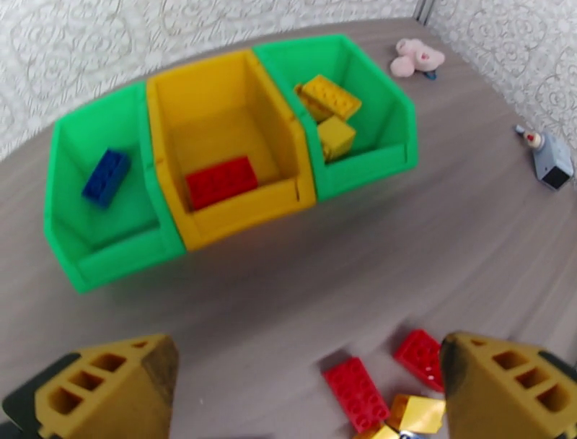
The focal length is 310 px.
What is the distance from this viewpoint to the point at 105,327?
0.219m

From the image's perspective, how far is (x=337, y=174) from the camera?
265mm

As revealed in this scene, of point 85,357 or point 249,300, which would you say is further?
point 249,300

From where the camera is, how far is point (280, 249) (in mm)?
275

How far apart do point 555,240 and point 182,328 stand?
48.4 cm

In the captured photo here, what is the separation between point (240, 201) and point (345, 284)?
119 millimetres

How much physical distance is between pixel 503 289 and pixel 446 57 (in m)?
0.442

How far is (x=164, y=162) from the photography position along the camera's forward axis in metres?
0.212

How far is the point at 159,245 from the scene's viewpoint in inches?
8.85

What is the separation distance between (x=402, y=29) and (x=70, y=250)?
65.6 centimetres

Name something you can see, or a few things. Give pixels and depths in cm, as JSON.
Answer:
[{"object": "blue lego", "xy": [107, 177], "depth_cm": 26.5}, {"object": "yellow bin", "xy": [241, 210], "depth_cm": 24.4}, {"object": "red lego", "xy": [221, 180], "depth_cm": 27.3}]

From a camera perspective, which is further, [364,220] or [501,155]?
[501,155]

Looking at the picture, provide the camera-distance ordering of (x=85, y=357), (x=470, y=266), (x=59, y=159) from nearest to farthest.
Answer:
1. (x=85, y=357)
2. (x=59, y=159)
3. (x=470, y=266)

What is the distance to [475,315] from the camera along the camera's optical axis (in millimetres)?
259

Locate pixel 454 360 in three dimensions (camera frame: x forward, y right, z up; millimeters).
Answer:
(80, 51, -50)

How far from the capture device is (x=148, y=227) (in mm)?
269

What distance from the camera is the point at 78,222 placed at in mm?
236

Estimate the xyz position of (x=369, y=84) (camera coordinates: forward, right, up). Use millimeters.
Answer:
(309, 75, 139)
